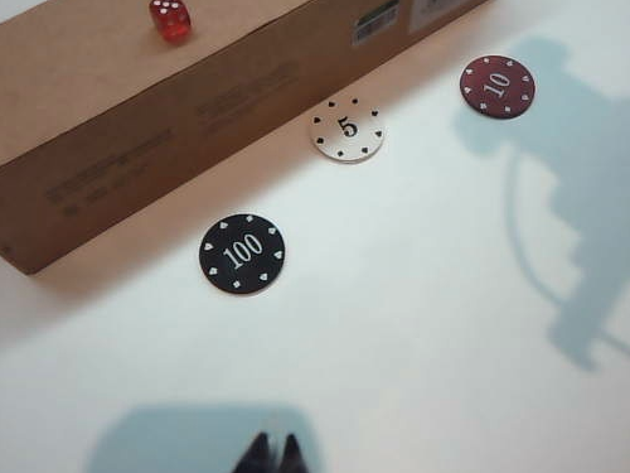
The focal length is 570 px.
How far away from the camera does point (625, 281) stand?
0.833 ft

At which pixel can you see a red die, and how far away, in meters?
(170, 17), 0.218 meters

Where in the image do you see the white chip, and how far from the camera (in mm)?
[347, 130], 286 mm

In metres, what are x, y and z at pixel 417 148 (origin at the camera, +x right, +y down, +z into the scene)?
(0.051, -0.044, 0.284)

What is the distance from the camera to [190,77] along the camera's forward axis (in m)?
0.225

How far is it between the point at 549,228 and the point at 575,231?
0.038 feet

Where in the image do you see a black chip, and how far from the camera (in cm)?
(241, 252), 25.9 cm

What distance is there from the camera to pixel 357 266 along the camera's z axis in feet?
0.846

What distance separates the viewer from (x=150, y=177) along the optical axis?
0.839 feet

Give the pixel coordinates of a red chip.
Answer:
[495, 87]

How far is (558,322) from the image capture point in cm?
24.7

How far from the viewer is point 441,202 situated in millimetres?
271

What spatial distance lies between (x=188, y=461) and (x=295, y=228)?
0.107m

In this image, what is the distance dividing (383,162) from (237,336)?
0.359 feet

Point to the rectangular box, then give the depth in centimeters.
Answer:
[144,64], 22.0 centimeters

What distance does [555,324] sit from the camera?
0.246m

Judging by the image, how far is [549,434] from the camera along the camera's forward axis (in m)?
0.228

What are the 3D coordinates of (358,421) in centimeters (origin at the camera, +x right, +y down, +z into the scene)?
(1.8, 7.4, 23.1)

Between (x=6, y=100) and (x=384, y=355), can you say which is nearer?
(x=6, y=100)

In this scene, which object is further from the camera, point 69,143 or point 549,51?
point 549,51

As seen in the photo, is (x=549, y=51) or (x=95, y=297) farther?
(x=549, y=51)
